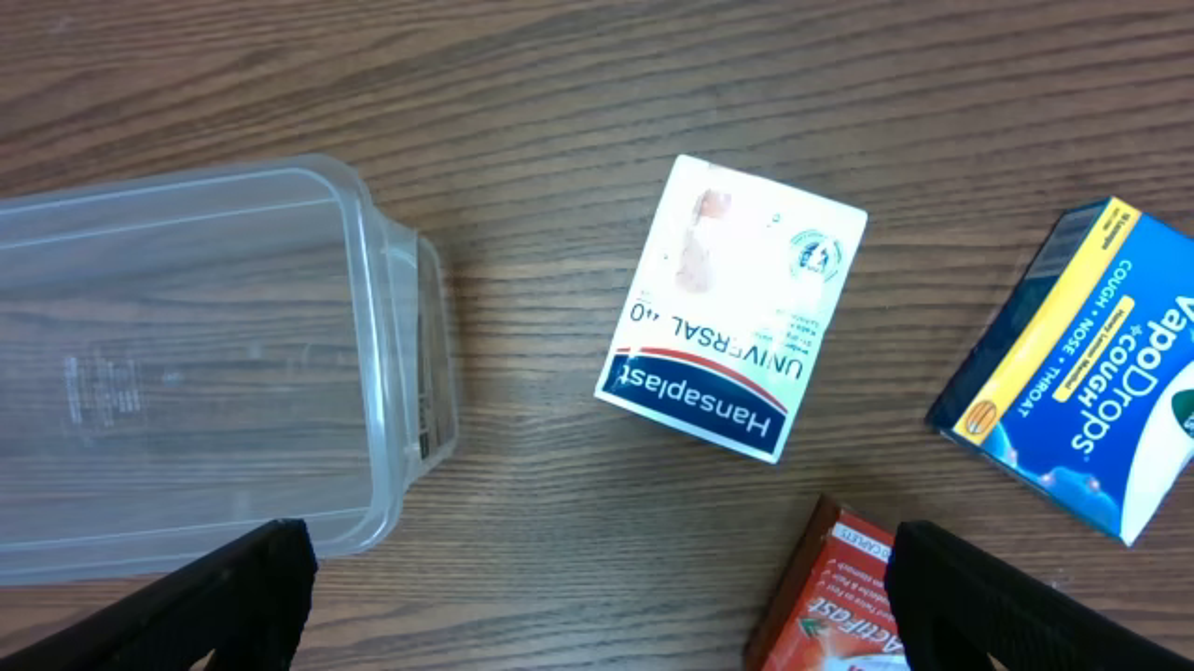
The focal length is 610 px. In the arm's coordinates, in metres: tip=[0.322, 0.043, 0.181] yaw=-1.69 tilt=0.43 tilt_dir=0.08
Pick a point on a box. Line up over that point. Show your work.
Box: at (1068, 397)
Spot straight below the gripper: (626, 413)
Gap right in the picture ≈ 0.173 m
Gap up in the picture ≈ 0.010 m
Picture right, in the arm's axes = (cos(yaw), sin(yaw)) = (cos(-1.69), sin(-1.69)) = (-0.119, -0.993)
Picture up, in the arm's axes = (-sin(yaw), cos(yaw)) = (0.993, -0.119)
Move = gap right × picture right + gap up × picture up = 0.173 × (-0.119, -0.993) + 0.010 × (0.993, -0.119) = (-0.011, -0.173) m
Target = tip + move = (0.322, 0.043) + (-0.011, -0.173) = (0.311, -0.130) m
Distance to move = √((-0.011)² + (-0.173)²) = 0.173 m
Lined up already (within 0.02 m)? 0.173 ≥ 0.02, so no
